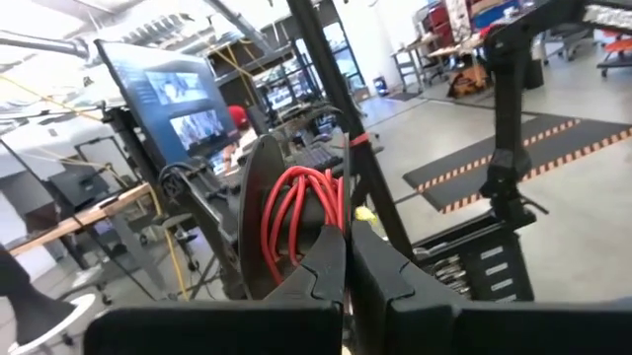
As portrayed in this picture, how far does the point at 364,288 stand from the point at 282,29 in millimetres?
5798

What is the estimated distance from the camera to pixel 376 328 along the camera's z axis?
72 millimetres

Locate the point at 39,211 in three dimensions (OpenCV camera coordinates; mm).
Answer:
(-2402, 267, 2717)

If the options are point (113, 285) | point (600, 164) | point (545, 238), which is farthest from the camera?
point (113, 285)

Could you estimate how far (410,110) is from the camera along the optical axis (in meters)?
5.20

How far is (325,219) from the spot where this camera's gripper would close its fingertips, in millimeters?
18

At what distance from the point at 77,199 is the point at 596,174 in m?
4.57

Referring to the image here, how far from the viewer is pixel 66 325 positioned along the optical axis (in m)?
1.60

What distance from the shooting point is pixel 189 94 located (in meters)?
1.22

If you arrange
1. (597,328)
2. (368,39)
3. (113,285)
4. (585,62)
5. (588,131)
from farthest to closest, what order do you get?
(368,39) → (585,62) → (113,285) → (588,131) → (597,328)

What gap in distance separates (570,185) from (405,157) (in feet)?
5.66

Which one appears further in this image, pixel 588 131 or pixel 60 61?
pixel 60 61

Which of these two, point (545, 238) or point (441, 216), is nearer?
point (545, 238)

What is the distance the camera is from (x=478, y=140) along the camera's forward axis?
3090 mm

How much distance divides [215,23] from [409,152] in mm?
3455

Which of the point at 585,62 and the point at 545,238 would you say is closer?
the point at 545,238

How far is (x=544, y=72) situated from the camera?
4258 millimetres

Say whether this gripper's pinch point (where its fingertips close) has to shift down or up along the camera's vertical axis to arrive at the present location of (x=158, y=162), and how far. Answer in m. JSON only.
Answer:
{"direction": "up", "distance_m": 0.073}

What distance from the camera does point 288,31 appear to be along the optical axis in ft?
17.23

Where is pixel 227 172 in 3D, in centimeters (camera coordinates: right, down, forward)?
(-38.4, -3.6, 135.1)

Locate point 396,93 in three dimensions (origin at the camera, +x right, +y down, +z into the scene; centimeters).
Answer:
(143.4, -161.0, 588.1)

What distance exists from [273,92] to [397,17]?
272.1cm

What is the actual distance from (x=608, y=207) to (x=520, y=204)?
144.4 cm

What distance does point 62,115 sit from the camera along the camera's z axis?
14.437 ft

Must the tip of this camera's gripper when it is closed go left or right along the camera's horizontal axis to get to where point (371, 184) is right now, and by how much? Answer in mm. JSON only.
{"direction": "right", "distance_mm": 95}

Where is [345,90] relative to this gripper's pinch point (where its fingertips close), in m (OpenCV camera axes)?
(0.038, -0.184, 0.475)

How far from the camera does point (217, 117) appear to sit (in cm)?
140.4
